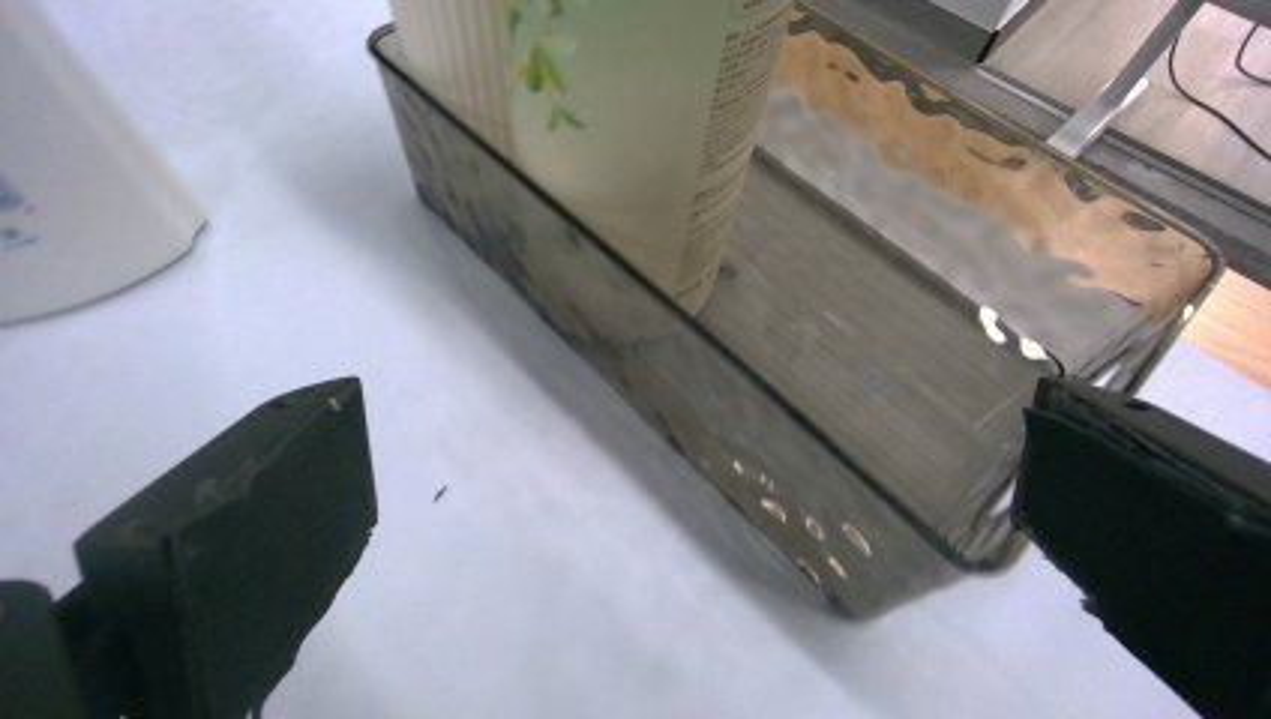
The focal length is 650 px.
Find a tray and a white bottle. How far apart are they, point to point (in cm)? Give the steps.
Tray: at (945, 271), depth: about 28.7 cm
White bottle: at (642, 76), depth: about 15.5 cm
Gap in the image plane: about 13.9 cm
Depth gap = 28.7 - 15.5 = 13.2 cm
Distance = sqrt(gap in the image plane^2 + depth gap^2) = sqrt(13.9^2 + 13.2^2) = 19.2 cm
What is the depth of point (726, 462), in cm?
20.9
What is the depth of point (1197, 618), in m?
0.062
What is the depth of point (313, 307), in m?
0.263
